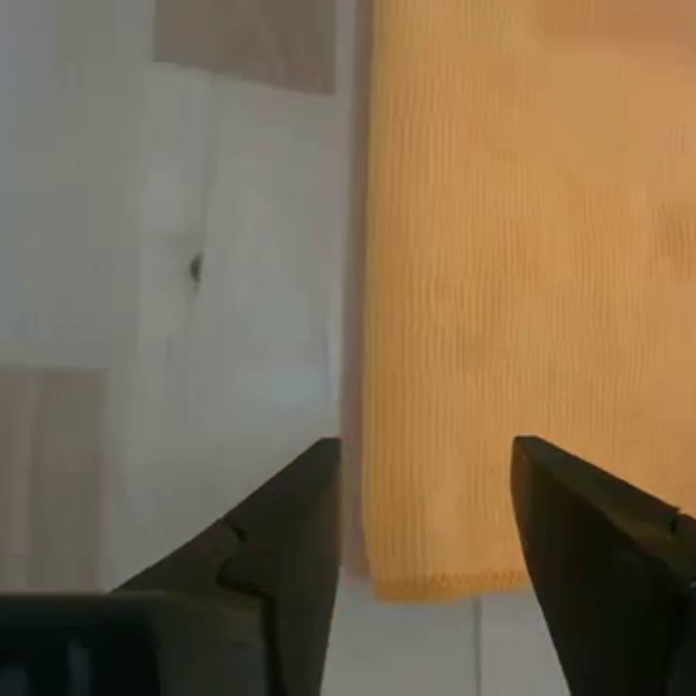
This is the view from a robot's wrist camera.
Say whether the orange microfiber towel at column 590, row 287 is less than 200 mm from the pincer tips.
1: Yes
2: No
1
